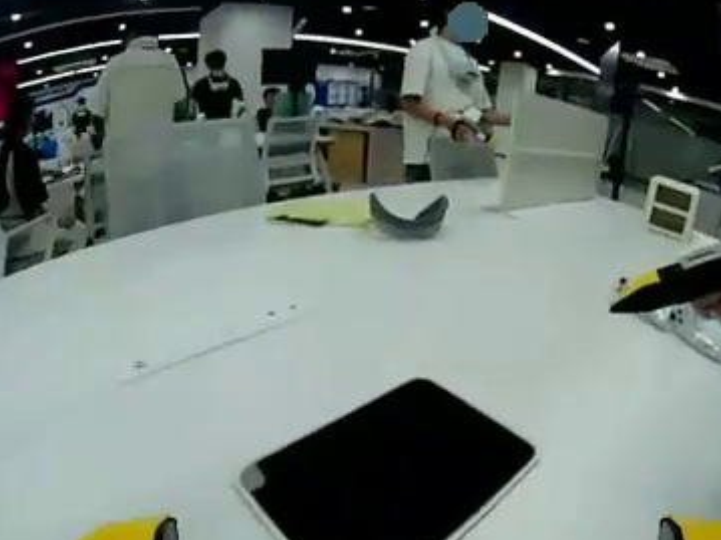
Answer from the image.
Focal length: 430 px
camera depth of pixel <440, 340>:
52.3 cm
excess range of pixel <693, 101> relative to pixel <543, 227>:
348.7 cm
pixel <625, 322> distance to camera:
58.3 cm
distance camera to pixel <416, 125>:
168.3 cm
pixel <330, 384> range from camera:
43.7 cm
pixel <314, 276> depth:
69.8 cm
